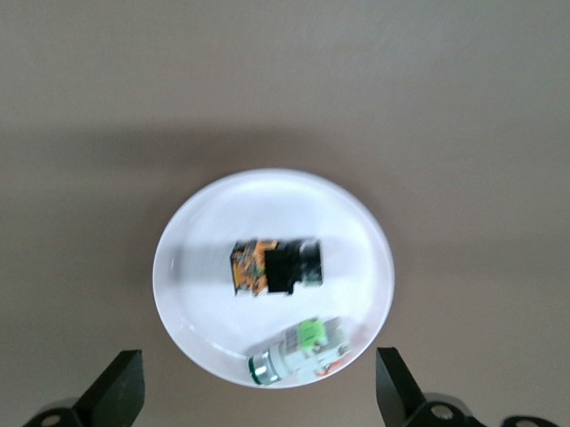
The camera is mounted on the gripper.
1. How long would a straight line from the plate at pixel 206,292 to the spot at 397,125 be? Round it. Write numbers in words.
Twenty centimetres
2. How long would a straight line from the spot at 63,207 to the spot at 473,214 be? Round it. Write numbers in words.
Thirty-two centimetres
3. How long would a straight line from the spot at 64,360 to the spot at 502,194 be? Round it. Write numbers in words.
Thirty-nine centimetres
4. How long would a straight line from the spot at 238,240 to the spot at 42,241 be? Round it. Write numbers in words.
Sixteen centimetres
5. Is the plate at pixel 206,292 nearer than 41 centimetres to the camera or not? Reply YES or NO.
YES
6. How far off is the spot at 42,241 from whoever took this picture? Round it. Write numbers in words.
Thirty-one centimetres
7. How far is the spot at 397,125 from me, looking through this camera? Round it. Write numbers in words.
Twenty-nine centimetres
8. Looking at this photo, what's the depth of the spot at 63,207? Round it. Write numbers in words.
Thirty centimetres
